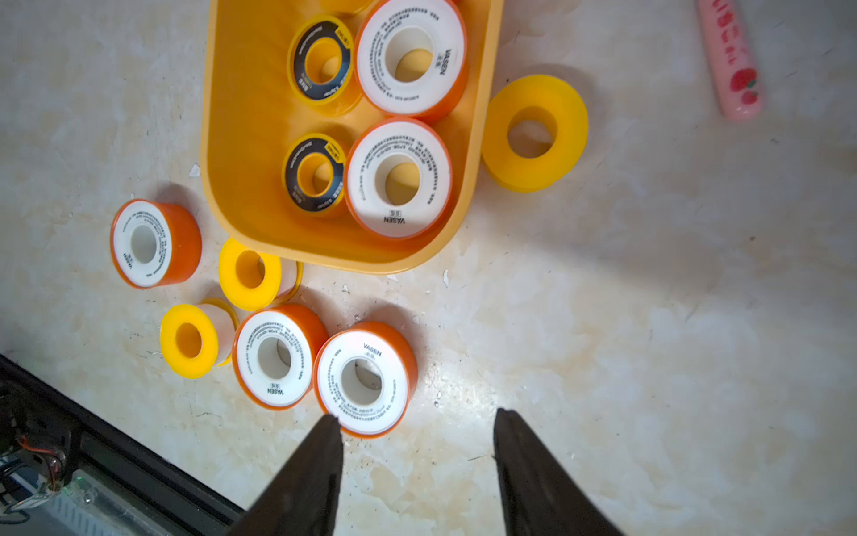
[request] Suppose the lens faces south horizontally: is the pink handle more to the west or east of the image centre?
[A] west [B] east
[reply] A
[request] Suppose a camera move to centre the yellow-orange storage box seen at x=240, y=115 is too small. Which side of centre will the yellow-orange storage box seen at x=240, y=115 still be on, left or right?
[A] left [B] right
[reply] A
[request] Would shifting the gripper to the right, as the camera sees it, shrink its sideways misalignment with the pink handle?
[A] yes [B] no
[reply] A
